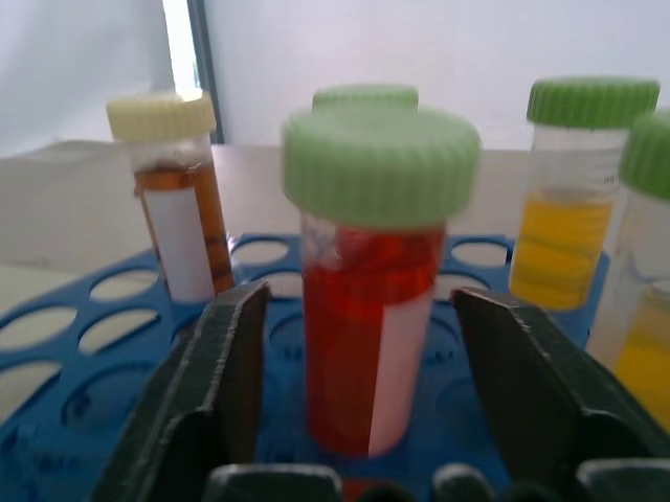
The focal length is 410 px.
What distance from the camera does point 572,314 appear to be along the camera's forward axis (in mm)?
158

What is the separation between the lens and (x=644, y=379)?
0.10 m

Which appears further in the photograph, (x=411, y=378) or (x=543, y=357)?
(x=411, y=378)

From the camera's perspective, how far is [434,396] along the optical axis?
0.384ft

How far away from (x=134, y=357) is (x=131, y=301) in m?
0.04

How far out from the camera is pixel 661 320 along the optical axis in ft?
0.29

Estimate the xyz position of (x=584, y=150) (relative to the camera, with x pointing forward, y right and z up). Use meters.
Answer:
(0.134, 0.084, 0.033)

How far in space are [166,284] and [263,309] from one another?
8.5 cm

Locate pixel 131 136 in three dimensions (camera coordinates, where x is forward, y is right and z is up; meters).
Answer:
(0.139, -0.067, 0.039)

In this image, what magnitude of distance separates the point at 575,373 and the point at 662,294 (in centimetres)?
3.9

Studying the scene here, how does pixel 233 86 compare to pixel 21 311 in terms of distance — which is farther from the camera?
pixel 233 86

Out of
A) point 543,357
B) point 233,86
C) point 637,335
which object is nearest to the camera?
point 543,357

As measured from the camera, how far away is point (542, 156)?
0.14m

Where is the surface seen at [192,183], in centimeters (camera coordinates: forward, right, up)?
(14.9, -5.0, 2.4)

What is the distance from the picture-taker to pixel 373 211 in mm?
72

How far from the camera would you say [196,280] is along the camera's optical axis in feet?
0.53

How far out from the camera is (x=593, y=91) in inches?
4.92

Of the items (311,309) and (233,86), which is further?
(233,86)

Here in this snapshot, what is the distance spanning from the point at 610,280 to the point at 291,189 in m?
0.07

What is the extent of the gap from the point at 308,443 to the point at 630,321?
83mm

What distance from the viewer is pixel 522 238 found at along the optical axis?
0.16 metres

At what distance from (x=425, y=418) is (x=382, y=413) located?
19 millimetres

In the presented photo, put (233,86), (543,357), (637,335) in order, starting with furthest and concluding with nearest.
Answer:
1. (233,86)
2. (637,335)
3. (543,357)
